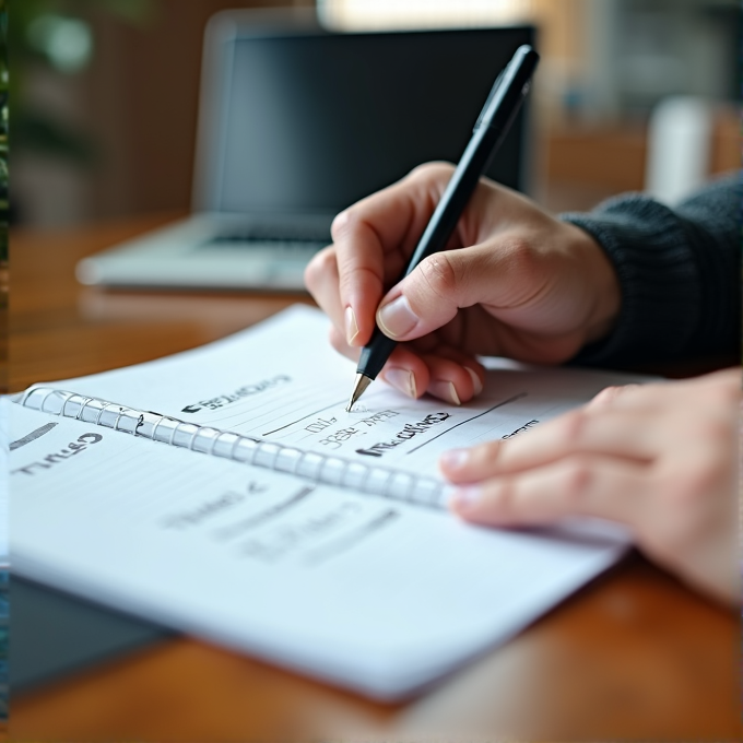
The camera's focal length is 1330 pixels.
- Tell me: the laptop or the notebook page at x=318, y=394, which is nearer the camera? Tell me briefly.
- the notebook page
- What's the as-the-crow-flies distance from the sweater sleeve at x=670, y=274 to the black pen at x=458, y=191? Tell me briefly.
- 3.9 inches
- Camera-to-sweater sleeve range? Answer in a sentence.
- I'd say 20.4 inches.
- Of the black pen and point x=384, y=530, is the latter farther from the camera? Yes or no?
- no
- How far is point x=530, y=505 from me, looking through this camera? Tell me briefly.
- Somewhere near 13.7 inches.
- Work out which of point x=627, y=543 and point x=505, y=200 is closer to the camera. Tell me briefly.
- Closer: point x=627, y=543
